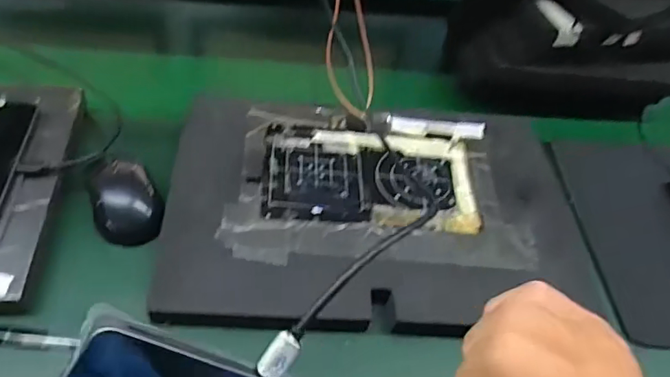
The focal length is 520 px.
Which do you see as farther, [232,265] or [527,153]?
[527,153]

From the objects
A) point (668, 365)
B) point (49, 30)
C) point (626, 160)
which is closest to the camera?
point (668, 365)

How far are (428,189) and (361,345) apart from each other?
172 millimetres

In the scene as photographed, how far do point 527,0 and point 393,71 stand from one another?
344 mm

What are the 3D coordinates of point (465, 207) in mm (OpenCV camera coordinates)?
(126, 19, 514)

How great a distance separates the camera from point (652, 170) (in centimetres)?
61.9

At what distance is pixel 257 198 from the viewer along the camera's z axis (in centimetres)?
48.8

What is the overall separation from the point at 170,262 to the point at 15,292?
0.123m

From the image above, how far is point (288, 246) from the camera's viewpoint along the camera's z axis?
459 millimetres

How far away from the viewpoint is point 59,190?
1.546ft

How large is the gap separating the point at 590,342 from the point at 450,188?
0.321 m

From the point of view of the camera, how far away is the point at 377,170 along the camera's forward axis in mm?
533

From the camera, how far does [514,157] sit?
1.879 ft

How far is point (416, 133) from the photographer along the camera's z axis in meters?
0.574

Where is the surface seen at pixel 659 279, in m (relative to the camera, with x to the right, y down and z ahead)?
(0.360, 0.101, 0.604)

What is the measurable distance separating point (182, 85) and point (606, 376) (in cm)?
81.9

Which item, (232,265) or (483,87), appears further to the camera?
(483,87)

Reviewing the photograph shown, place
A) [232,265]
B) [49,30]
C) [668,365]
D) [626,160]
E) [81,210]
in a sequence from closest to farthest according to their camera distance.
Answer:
[232,265]
[81,210]
[668,365]
[626,160]
[49,30]

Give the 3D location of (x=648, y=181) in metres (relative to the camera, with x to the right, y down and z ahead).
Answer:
(0.357, -0.008, 0.621)

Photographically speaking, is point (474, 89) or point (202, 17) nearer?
point (474, 89)

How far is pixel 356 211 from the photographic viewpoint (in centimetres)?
49.8

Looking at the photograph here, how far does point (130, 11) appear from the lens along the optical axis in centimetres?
81.7

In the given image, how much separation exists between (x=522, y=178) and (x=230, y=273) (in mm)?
321
